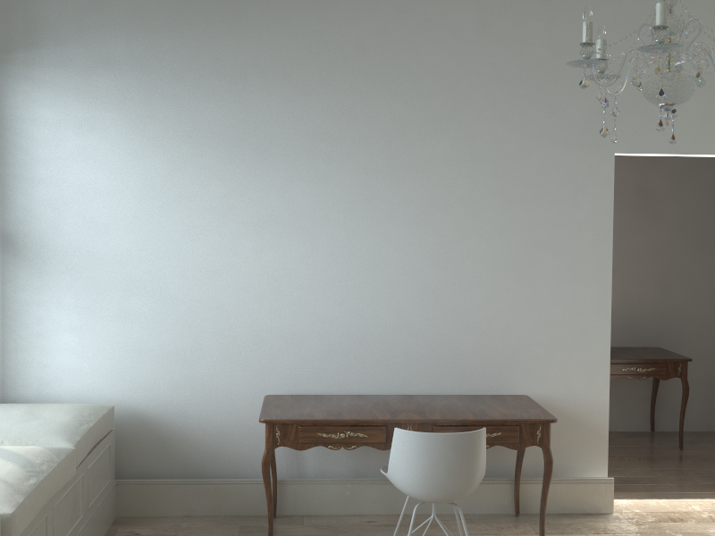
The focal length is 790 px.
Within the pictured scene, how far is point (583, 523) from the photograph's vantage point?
431 centimetres

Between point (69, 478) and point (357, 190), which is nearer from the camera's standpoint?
point (69, 478)

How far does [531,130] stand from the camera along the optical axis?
4397 millimetres

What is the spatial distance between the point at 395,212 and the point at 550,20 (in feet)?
4.47

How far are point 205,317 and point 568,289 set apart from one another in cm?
203

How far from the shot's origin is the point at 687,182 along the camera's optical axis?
613 cm

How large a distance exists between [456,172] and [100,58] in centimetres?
203

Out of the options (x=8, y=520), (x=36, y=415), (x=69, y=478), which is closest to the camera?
(x=8, y=520)

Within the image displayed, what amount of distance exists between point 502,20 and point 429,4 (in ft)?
1.37

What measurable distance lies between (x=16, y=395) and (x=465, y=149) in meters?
2.80

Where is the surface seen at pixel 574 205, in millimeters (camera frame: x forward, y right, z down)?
(4437, 1210, -353)

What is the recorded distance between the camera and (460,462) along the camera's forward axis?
342 centimetres

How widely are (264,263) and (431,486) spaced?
1.57m

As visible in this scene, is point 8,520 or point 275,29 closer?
point 8,520

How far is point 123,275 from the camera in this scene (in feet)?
14.1

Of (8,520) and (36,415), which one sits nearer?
(8,520)

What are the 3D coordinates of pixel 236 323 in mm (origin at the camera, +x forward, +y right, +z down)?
(4357, -666, 307)

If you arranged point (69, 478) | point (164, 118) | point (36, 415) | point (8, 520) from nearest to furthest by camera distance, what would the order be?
1. point (8, 520)
2. point (69, 478)
3. point (36, 415)
4. point (164, 118)

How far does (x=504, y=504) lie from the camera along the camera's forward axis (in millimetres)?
4417

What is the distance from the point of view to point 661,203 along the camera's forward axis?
613 cm

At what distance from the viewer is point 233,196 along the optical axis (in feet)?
14.2

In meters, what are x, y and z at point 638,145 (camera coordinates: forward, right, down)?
(4.44, 1.57, -0.69)

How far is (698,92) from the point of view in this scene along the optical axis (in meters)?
4.45
